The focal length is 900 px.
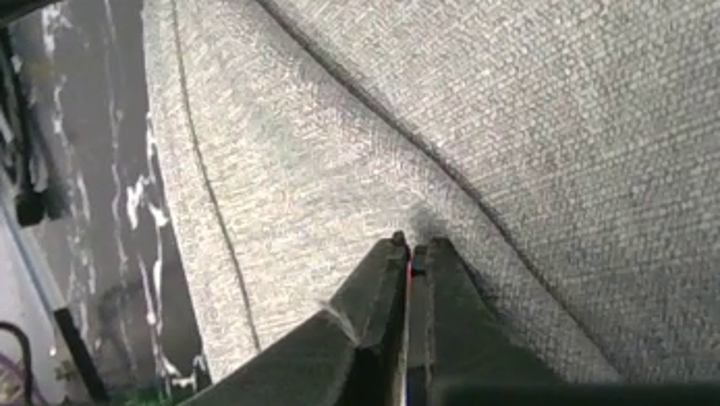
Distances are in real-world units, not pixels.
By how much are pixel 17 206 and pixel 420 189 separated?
438mm

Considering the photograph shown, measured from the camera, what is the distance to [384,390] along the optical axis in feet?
0.384

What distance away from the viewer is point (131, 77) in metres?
0.304

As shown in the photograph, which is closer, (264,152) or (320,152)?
(320,152)

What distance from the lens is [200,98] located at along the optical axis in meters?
0.215

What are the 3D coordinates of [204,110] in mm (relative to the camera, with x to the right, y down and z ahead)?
(-36, -22, 215)

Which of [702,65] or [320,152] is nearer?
[702,65]

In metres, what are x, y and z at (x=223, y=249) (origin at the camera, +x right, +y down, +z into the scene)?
(-0.032, 0.011, 0.222)

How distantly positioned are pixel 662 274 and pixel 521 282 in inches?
1.03

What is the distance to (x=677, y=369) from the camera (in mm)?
109

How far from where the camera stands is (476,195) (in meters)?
0.138

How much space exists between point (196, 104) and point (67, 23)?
17.7 cm

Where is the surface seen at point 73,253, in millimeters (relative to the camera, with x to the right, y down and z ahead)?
(-150, 26, 497)

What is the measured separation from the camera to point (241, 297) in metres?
0.220

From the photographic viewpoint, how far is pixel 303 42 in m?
0.177

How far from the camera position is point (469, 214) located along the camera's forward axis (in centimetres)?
13.7

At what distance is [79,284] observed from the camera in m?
0.503

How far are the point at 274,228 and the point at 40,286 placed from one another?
480 millimetres

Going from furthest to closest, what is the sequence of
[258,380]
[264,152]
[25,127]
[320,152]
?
1. [25,127]
2. [264,152]
3. [320,152]
4. [258,380]

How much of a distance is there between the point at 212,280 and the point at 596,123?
13.7 centimetres

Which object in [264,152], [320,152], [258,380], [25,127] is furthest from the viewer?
[25,127]

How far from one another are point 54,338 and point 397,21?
0.536 m

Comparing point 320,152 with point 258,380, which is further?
point 320,152
